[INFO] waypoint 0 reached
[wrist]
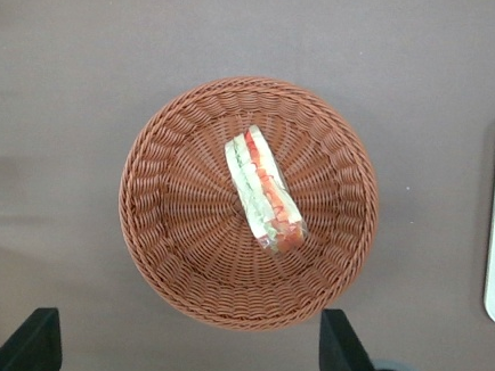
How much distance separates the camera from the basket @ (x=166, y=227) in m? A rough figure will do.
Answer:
0.55
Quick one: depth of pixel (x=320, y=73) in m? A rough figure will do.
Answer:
0.53
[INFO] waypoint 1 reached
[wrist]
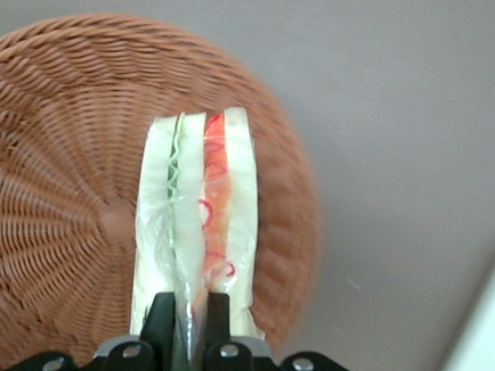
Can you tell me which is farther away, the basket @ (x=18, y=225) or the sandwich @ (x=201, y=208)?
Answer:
basket
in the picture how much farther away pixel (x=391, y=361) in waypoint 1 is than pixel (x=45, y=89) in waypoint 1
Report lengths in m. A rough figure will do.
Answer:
0.06
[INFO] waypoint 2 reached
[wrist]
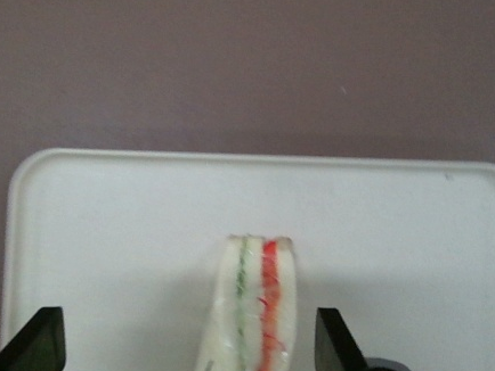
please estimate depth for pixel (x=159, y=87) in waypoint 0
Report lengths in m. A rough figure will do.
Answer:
0.54
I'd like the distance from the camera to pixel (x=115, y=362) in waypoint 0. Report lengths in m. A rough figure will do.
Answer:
0.60
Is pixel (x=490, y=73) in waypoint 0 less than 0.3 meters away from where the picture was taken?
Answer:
no
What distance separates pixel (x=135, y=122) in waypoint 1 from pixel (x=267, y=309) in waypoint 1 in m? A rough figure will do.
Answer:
0.17
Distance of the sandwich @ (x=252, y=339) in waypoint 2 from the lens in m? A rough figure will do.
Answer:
0.28
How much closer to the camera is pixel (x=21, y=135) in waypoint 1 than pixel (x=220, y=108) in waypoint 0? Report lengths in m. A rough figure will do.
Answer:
0.18
